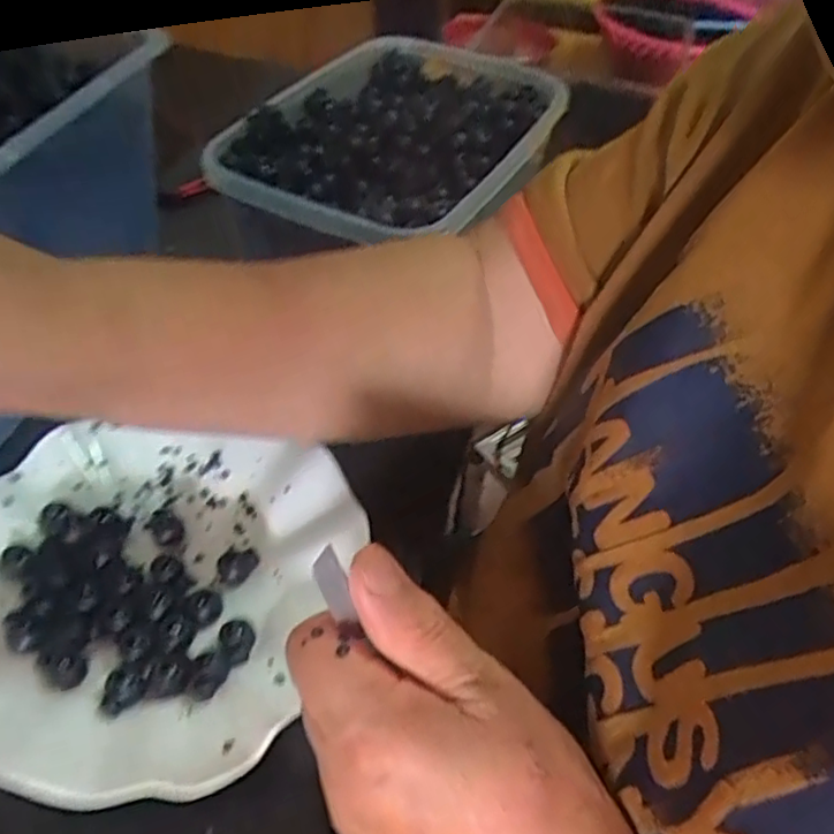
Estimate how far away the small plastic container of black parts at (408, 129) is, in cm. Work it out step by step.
Opposite edges: (202, 168), (568, 90)
True size: about 25.3 cm
Size in the image = sqrt((568 - 202)^2 + (168 - 90)^2) = 374 px
Focal length: about 730 px
Distance from the camera = focal length * true size / size in the image = 730 * 25.3 / 374 = 49.4 cm
